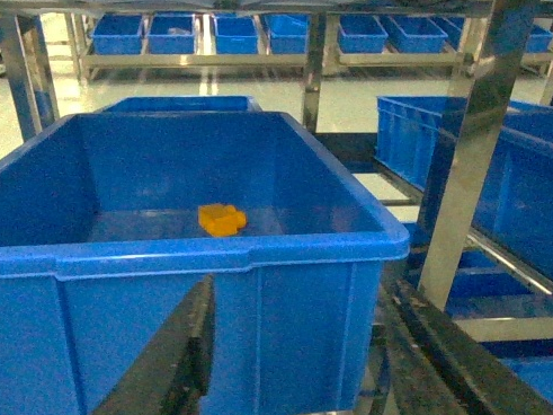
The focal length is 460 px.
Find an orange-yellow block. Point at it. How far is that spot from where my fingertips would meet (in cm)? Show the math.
Where the fingertips would meet: at (294, 300), depth ~ 10.0 cm
Orange-yellow block: at (222, 220), depth ~ 67.7 cm
Forward = object depth - fingertip depth = 67.7 - 10.0 = 57.7 cm
Right of the fingertips ~ -5.6 cm
Down from the fingertips ~ 1.2 cm
Total distance = sqrt(forward**2 + right**2 + down**2) = sqrt(57.7**2 + (-5.6)**2 + 1.2**2) = 58.0 cm
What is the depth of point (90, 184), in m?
0.73
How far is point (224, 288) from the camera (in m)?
0.31
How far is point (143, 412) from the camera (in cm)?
6.4
